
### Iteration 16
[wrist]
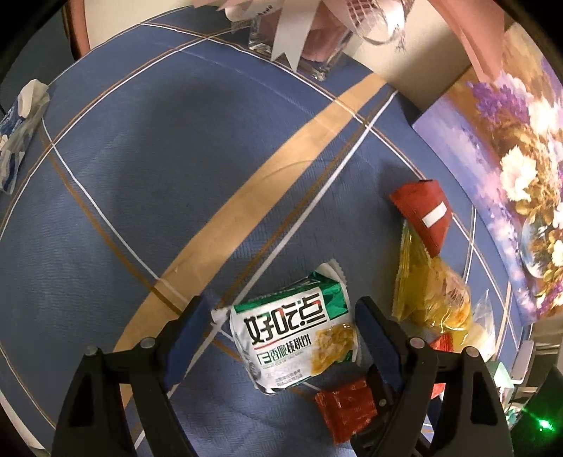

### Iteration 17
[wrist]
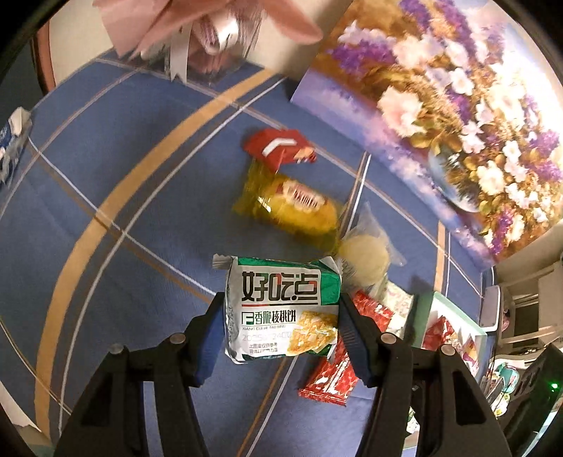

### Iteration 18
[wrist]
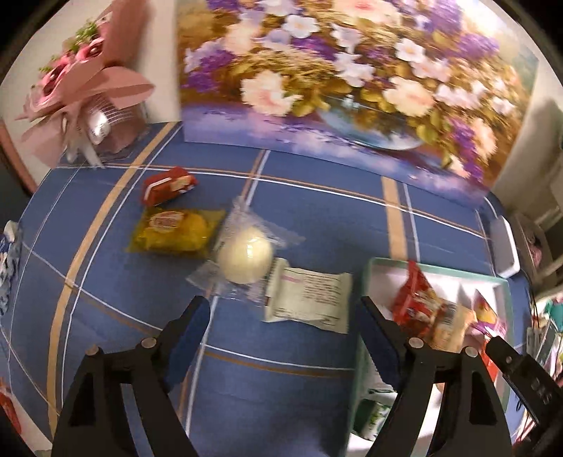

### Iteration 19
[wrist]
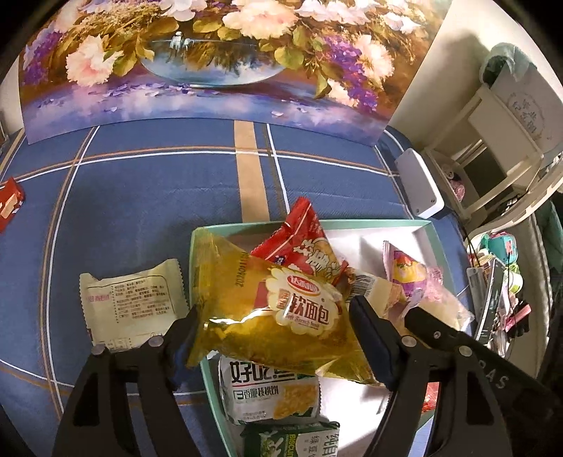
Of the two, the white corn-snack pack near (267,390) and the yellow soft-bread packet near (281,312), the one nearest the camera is the yellow soft-bread packet.
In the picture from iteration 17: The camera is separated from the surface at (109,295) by 14.7 cm.
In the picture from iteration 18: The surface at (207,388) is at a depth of 16.6 cm.
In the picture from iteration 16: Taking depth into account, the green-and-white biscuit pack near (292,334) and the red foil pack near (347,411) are 8.4 cm apart.
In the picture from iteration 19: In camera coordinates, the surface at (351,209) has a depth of 24.3 cm.
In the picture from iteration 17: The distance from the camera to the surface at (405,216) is 30.4 cm.
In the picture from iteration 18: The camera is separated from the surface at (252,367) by 18.2 cm.
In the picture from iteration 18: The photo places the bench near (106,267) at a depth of 21.7 cm.
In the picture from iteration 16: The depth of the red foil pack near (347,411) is 11.1 cm.
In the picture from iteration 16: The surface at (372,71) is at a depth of 23.7 cm.
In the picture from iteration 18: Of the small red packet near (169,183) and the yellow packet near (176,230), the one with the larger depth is the small red packet.
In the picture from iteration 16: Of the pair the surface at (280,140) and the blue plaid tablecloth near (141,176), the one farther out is the surface at (280,140).
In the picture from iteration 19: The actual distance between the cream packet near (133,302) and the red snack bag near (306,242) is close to 12.7 cm.
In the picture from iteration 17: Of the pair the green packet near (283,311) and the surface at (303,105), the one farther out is the surface at (303,105).
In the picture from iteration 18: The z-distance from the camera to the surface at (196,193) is 28.1 cm.
